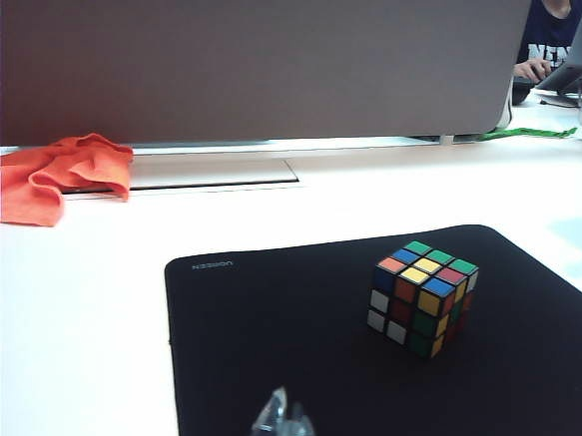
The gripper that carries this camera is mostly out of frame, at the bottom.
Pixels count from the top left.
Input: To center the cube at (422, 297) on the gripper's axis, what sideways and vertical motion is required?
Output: Right by 2.9 inches / down by 4.2 inches.
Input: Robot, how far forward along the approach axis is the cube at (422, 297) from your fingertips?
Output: 7.4 inches.
